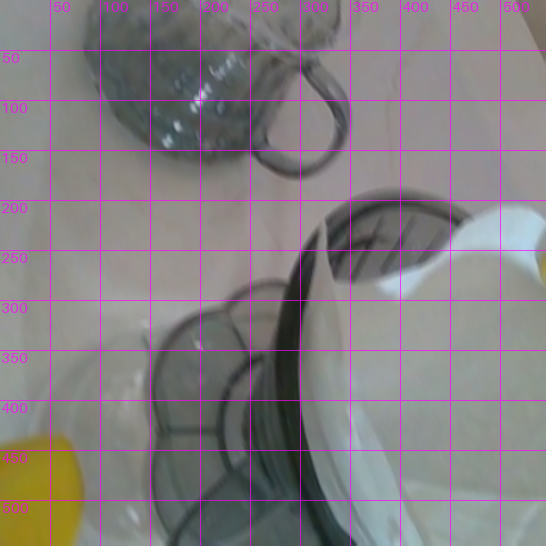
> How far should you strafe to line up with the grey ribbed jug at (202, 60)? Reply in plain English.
Roughly 5.8 centimetres to the left for the grey ribbed jug at (202, 60).
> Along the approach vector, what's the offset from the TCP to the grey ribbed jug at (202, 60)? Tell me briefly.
22.1 centimetres more.
